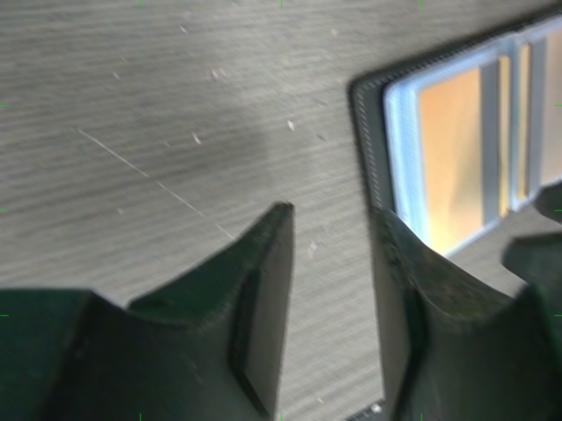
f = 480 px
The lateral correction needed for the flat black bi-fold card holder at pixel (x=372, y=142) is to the right.
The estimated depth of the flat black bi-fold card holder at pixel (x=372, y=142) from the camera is 19.1 centimetres.
